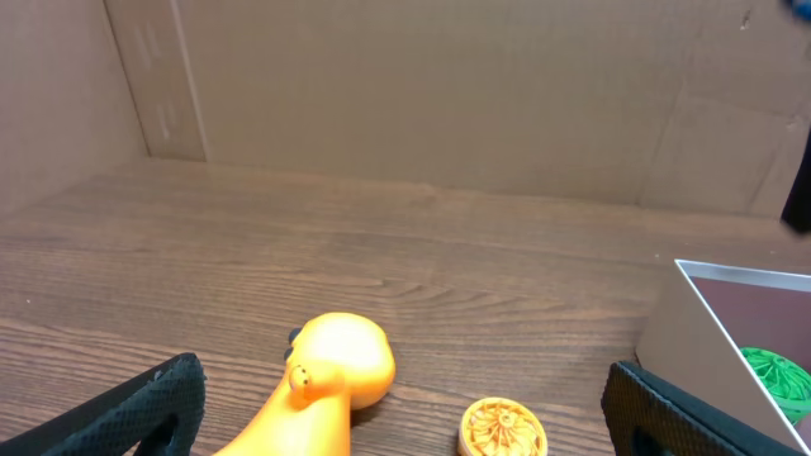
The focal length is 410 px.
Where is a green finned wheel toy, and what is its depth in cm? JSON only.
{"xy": [783, 378], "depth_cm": 28.7}
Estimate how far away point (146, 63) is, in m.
0.60
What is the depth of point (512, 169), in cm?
58.9
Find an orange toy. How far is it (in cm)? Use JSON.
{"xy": [338, 371], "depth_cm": 23.3}
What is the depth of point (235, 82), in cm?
59.1
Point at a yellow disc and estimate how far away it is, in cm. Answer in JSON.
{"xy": [499, 428], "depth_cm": 24.8}
